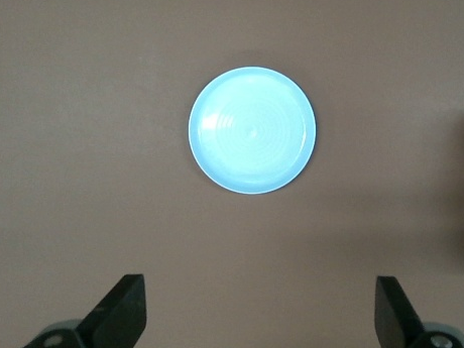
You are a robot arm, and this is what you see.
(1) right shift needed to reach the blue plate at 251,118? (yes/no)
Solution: no
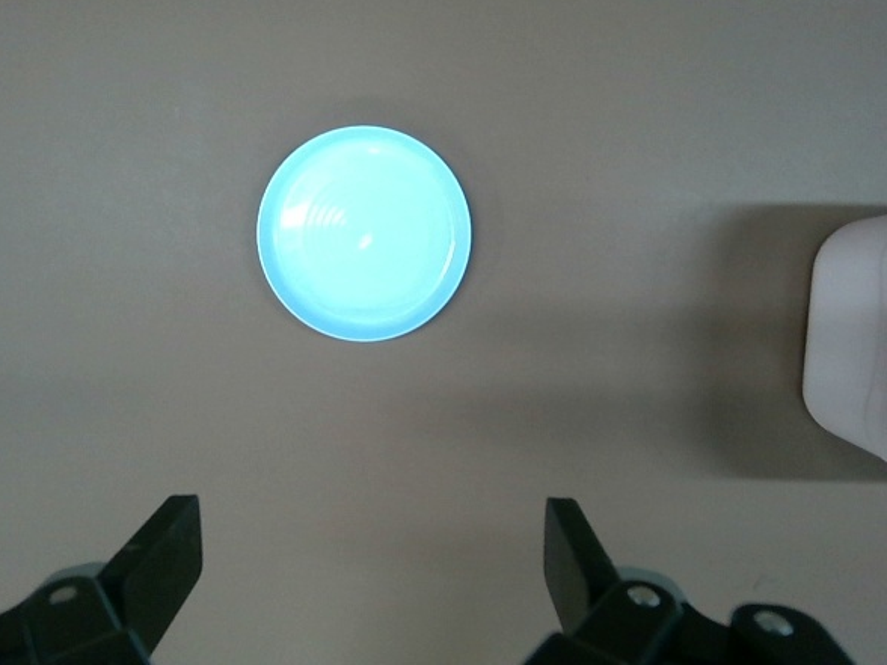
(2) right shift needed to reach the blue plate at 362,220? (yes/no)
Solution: no
